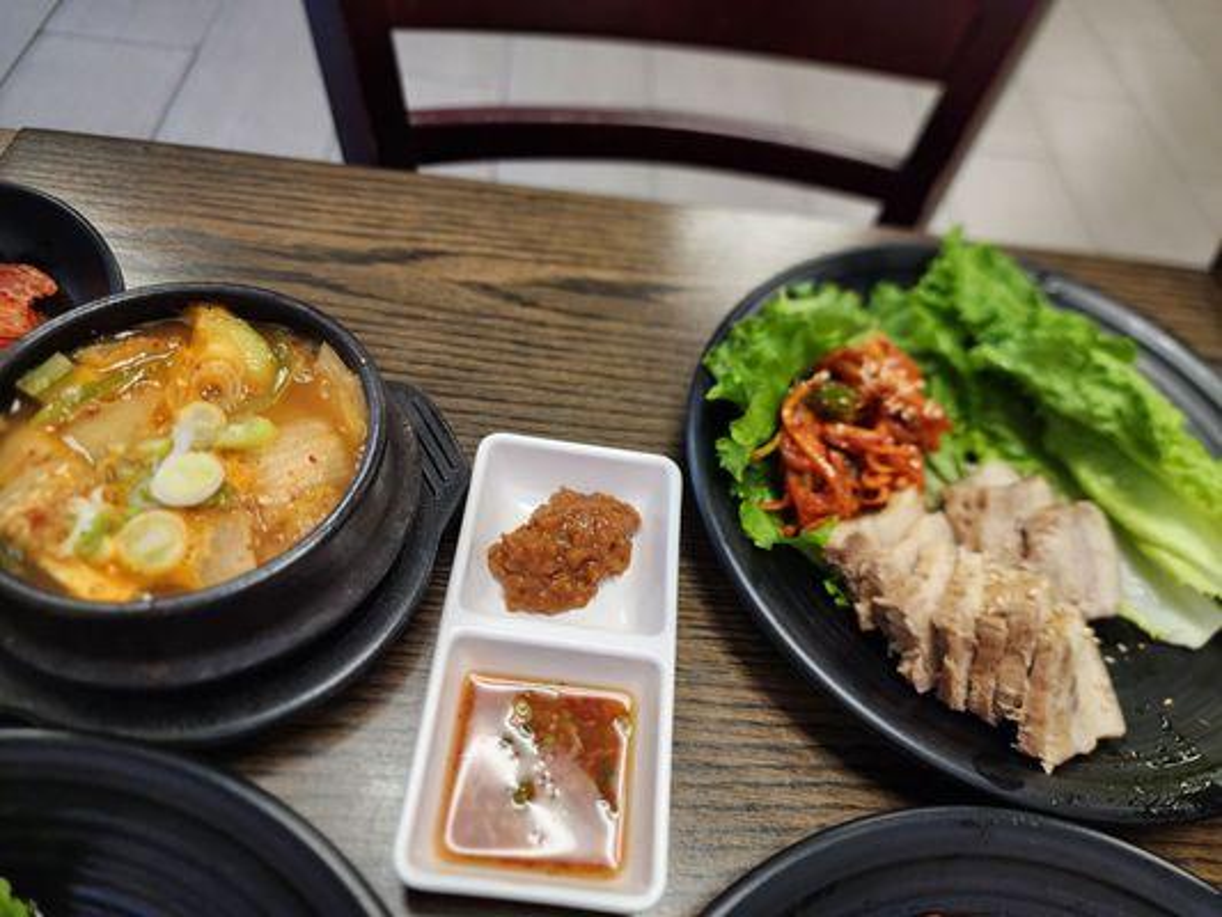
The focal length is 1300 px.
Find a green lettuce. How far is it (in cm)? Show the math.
Pixel: (1000, 411)
Edges: (757, 315), (1220, 503)
Size in pixels = √((1220 - 757)² + (503 - 315)²) = 500 px
Physical size ≈ 19.5 cm
Distance = focal length × physical size / size in pixels = 1300 × 19.5 / 500 = 50.7 cm
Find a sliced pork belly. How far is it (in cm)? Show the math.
Pixel: (1067, 693)
Edges: (1060, 764), (1071, 608)
Size in pixels = √((1071 - 1060)² + (764 - 608)²) = 156 px
Physical size ≈ 5.0 cm
Distance = focal length × physical size / size in pixels = 1300 × 5.0 / 156 = 41.7 cm
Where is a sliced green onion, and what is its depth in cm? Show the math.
Pixel: (186, 480)
Edges: (150, 491), (223, 466)
Size in pixels = √((223 - 150)² + (491 - 466)²) = 77 px
Physical size ≈ 2.2 cm
Distance = focal length × physical size / size in pixels = 1300 × 2.2 / 77 = 37.1 cm
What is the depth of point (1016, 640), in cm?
42.0
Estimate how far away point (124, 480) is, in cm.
37.8
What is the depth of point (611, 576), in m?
0.432
